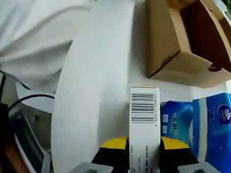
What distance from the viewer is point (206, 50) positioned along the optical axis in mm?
199

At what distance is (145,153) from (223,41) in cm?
27.6

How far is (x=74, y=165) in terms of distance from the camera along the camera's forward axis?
135 millimetres

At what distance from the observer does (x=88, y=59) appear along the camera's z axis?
18.7 centimetres

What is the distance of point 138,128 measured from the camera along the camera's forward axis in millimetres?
89

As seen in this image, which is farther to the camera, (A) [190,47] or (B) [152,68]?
(A) [190,47]

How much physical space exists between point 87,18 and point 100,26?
1.69 inches

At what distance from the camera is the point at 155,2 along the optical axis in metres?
0.191

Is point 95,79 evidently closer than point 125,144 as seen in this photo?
No

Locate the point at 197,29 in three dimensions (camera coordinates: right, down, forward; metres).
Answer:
(0.224, -0.169, 0.225)

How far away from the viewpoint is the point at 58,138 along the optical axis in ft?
0.474

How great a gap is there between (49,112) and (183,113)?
0.950 feet

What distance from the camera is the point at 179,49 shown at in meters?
0.107

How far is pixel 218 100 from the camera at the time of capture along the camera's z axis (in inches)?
2.78

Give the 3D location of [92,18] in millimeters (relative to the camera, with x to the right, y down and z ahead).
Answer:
(-61, -152, 217)

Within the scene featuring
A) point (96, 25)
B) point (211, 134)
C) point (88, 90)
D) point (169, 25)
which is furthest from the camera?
point (96, 25)

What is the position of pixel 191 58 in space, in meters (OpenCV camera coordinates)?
(0.091, -0.036, 0.112)

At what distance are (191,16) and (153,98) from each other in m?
0.346

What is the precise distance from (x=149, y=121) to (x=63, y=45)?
226mm

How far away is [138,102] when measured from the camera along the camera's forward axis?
97mm

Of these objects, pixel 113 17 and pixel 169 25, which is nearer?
pixel 169 25

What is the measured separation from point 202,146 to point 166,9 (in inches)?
8.20

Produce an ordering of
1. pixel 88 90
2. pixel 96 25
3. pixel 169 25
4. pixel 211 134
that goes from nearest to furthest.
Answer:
pixel 211 134
pixel 169 25
pixel 88 90
pixel 96 25
